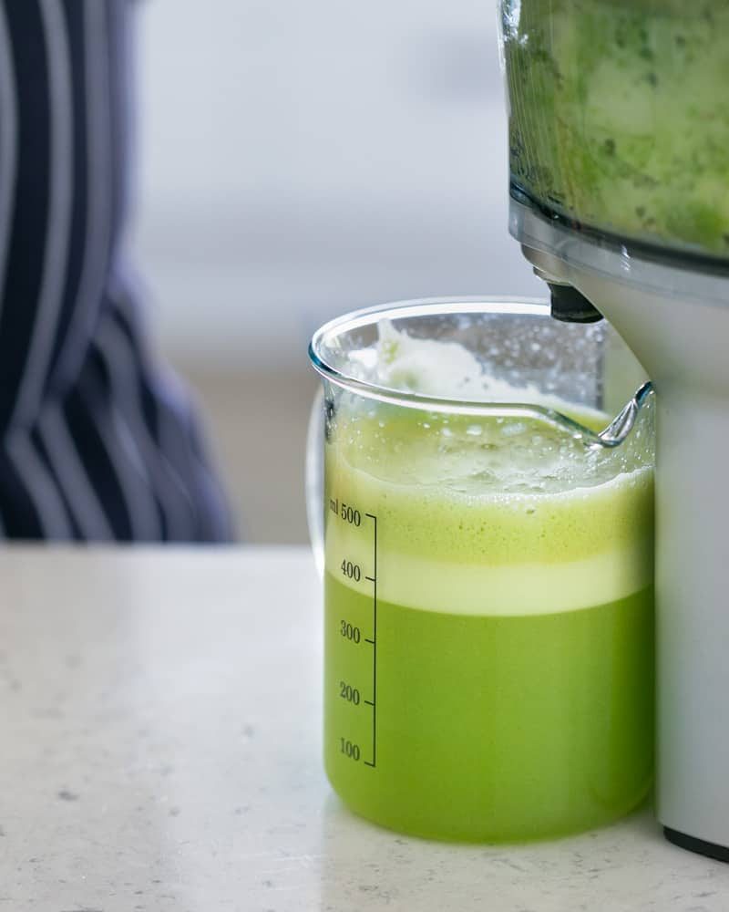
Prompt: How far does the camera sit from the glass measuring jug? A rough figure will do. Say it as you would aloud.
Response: fifty-four centimetres

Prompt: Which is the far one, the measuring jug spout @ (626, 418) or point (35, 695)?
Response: point (35, 695)

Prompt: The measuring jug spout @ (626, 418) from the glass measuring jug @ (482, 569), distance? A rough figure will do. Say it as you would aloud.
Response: six centimetres

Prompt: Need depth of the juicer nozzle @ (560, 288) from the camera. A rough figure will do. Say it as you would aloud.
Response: fifty-six centimetres

